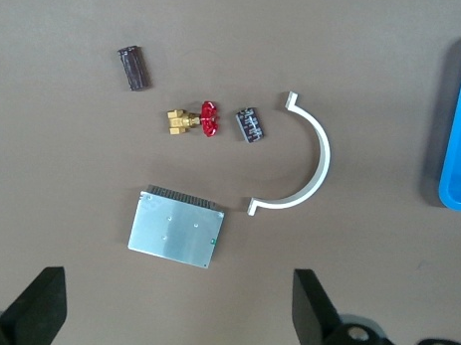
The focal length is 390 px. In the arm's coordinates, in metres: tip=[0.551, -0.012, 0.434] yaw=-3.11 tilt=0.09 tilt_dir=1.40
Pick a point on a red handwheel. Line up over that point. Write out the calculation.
Red handwheel: at (210, 110)
Where the gripper would land: (201, 135)
Gap right in the picture: about 0.014 m
Gap up in the picture: about 0.042 m
Picture right, in the arm's axes = (cos(yaw), sin(yaw)) = (cos(-3.11), sin(-3.11)) = (-1.000, -0.032)
Picture up, in the arm's axes = (-sin(yaw), cos(yaw)) = (0.032, -1.000)
Move = gap right * picture right + gap up * picture up = 0.014 * (-1.000, -0.032) + 0.042 * (0.032, -1.000) = (-0.013, -0.042) m
Target = tip + move = (0.551, -0.012) + (-0.013, -0.042) = (0.538, -0.054) m
Length of the move = sqrt((-0.013)^2 + (-0.042)^2) = 0.044 m
Already lined up (within 0.02 m)? 0.044 >= 0.02, so no
